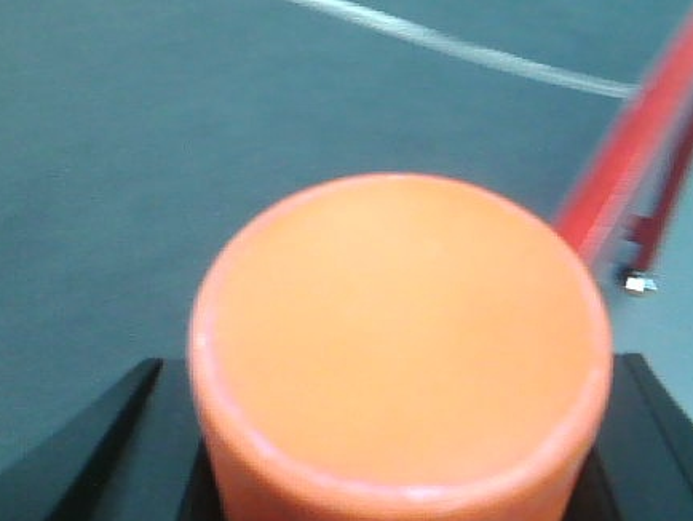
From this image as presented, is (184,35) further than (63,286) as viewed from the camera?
Yes

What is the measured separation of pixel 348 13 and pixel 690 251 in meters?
1.395

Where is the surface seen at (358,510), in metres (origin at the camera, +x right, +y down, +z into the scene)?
(0.001, 0.023, 0.076)

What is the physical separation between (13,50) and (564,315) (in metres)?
0.705

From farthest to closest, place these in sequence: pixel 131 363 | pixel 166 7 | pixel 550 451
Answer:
pixel 166 7, pixel 131 363, pixel 550 451

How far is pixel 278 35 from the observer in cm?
71.0

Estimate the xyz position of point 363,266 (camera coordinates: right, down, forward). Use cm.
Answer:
(0.2, 0.1, 9.4)

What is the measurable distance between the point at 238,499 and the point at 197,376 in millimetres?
14

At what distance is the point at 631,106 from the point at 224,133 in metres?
0.327

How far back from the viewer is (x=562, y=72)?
658 mm

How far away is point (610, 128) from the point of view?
59.9 centimetres

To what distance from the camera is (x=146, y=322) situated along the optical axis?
0.449 m

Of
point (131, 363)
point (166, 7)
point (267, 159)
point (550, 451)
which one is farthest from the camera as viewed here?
point (166, 7)

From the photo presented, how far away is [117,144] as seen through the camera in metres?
0.584

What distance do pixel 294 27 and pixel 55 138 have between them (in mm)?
246

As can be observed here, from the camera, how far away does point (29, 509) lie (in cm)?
7.8

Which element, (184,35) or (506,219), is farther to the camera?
(184,35)

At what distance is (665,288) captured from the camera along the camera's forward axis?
1773mm

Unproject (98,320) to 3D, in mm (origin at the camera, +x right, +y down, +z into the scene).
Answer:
(-137, 32, 451)

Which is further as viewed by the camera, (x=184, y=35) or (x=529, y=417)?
(x=184, y=35)

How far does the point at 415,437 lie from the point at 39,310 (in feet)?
1.372

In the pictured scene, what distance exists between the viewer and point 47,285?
1.553 ft

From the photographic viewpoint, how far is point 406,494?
0.076m
